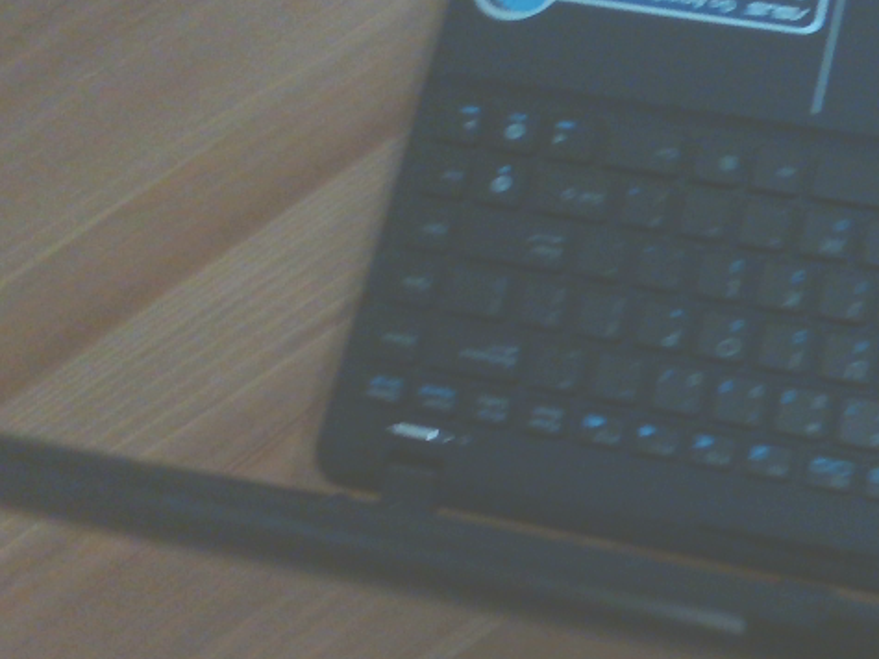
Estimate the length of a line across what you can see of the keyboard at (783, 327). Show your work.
Physical span: about 10.8 cm
Edges: (762, 480), (812, 132)
Span in the image = sqrt((812 - 762)^2 + (480 - 132)^2) = 352 px
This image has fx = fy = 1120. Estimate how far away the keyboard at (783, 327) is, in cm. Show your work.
Distance = focal length * physical span / span in the image = 1120 * 10.8 / 352 = 34.4 cm
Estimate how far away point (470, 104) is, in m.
0.354
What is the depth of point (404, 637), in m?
0.342
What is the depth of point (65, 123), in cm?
38.1
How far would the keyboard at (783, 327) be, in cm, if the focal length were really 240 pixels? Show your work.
Distance = focal length * physical span / span in the image = 240 * 10.8 / 352 = 7.4 cm
